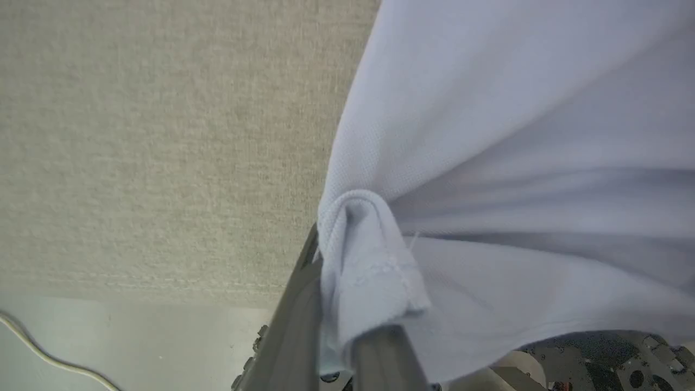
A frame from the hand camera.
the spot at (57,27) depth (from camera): 12.8 cm
